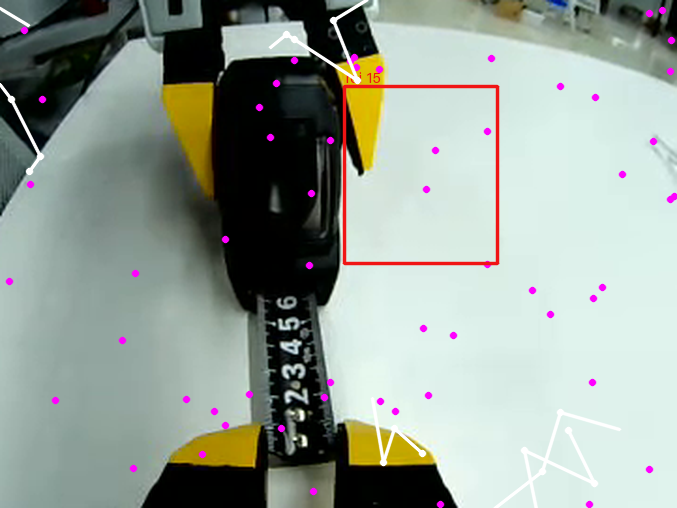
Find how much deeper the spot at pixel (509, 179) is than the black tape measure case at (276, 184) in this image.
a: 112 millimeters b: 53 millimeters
a
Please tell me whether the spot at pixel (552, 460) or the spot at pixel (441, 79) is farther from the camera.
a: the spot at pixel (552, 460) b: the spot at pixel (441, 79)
b
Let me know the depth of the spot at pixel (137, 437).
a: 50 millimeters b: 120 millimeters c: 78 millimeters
b
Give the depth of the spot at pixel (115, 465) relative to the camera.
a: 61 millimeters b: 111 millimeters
b
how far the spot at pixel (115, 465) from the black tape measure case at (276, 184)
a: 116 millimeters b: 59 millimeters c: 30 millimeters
a
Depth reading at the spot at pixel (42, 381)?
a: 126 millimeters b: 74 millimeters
a
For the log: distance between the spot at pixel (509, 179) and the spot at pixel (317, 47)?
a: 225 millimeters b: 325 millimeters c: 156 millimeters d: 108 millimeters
c
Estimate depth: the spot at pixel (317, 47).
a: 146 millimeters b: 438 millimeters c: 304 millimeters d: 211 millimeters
a
